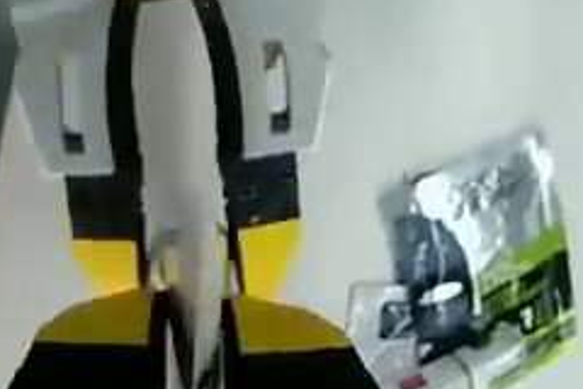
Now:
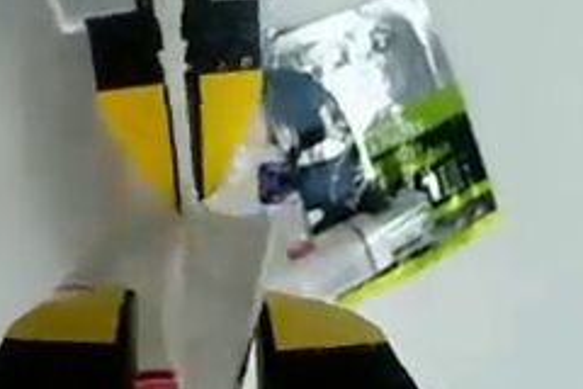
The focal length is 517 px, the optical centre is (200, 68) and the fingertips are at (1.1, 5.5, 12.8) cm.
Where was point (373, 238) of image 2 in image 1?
[477, 371]
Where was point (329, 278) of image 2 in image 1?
out of view
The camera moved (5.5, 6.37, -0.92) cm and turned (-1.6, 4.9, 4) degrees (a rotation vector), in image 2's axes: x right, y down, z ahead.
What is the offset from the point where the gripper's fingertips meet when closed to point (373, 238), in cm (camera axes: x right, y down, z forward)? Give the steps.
In image 1: (477, 371)
Lens distortion: too large to triangulate
Depth by eye ≈ 24.0 cm
Right of the camera ≈ 8.8 cm
Down from the camera ≈ 8.6 cm
Offset = (right, down, depth) - fingertips = (8.8, 8.6, 24.0) - (1.1, 5.5, 12.8) = (7.7, 3.1, 11.2) cm
Would closing now pinch that exact spot? no
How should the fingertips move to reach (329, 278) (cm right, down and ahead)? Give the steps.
In image 1: out of view, so can't triangulate
Depth by eye ≈ 23.5 cm
Right of the camera ≈ 6.4 cm
Down from the camera ≈ 10.4 cm
Offset = (right, down, depth) - fingertips = (6.4, 10.4, 23.5) - (1.1, 5.5, 12.8) = (5.3, 4.9, 10.7) cm
Would closing now pinch that exact spot? no
